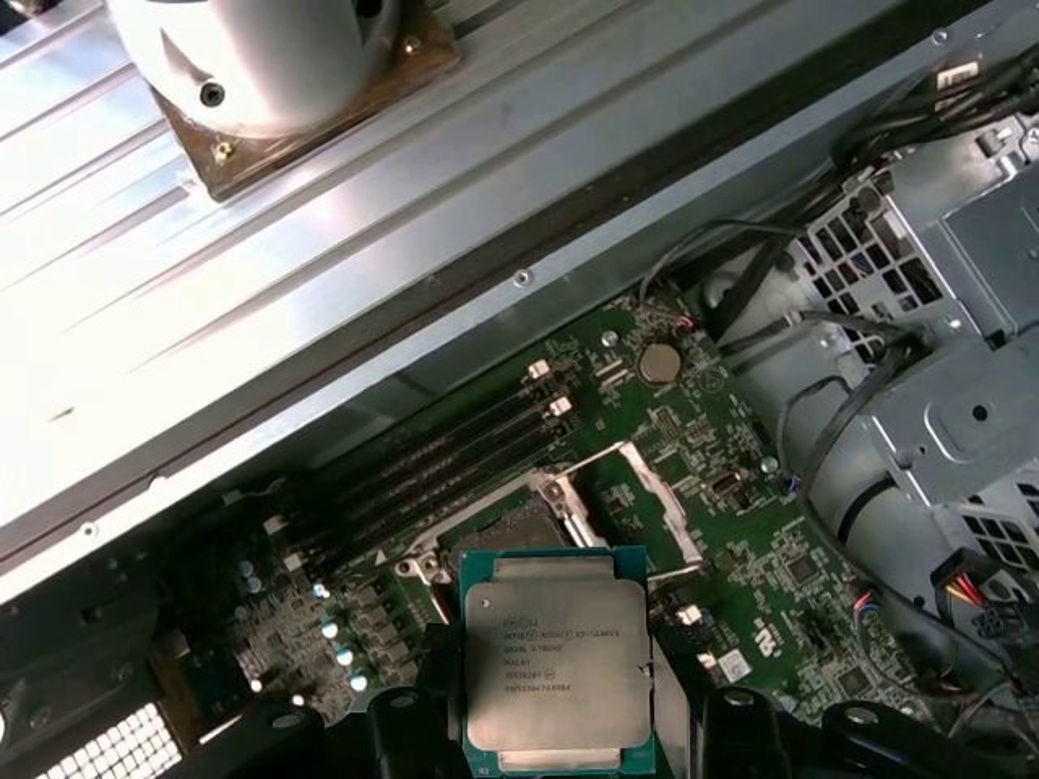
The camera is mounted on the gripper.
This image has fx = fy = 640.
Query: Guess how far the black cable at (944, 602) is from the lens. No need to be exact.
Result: about 29 centimetres
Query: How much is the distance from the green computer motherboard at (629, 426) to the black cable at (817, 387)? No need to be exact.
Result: about 10 centimetres
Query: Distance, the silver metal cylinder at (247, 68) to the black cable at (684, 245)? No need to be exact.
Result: about 22 centimetres
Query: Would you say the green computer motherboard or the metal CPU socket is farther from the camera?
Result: the green computer motherboard
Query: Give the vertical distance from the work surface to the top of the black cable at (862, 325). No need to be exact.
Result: about 5 centimetres
